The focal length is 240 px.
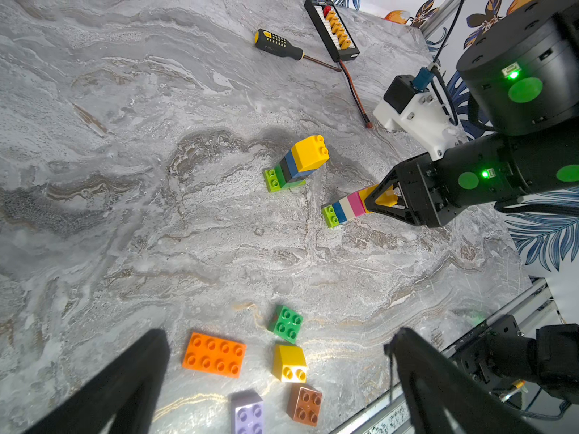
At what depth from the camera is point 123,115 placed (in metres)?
0.295

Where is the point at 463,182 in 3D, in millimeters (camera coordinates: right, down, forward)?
(170, -33, 241)

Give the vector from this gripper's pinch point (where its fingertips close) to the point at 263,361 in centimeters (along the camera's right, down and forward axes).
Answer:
(-2.9, 11.7, 20.5)

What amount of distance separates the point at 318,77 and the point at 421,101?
266mm

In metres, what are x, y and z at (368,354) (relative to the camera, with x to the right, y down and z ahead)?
(0.113, 0.185, 0.365)

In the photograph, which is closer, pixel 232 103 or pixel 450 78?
pixel 232 103

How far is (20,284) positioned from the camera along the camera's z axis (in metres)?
0.222

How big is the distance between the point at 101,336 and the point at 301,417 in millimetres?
231

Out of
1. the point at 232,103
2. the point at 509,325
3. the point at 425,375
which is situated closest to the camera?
the point at 425,375

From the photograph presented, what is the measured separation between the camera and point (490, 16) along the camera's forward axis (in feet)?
2.057

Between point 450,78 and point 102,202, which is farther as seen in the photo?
point 450,78

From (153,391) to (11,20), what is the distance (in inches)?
17.11

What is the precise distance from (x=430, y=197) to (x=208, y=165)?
0.891 ft

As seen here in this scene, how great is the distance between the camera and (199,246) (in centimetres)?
29.9

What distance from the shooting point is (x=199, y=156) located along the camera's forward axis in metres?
0.325

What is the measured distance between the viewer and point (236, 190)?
33.7 cm

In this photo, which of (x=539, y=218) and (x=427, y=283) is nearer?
(x=427, y=283)

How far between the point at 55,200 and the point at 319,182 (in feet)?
1.105

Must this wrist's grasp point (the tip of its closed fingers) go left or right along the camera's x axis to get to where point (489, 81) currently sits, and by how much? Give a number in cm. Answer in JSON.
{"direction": "right", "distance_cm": 14.9}

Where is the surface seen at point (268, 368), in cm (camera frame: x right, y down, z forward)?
(-2.6, 17.2, 30.4)

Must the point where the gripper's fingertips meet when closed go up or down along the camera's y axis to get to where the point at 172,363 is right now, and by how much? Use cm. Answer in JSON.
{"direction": "down", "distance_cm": 9.9}

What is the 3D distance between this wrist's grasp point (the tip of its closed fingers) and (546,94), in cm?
22.3

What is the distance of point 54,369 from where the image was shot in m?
0.220

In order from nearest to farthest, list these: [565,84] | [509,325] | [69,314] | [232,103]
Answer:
[565,84]
[69,314]
[232,103]
[509,325]

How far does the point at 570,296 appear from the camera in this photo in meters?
0.605

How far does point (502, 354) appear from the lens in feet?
1.423

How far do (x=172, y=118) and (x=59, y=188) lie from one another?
0.487 ft
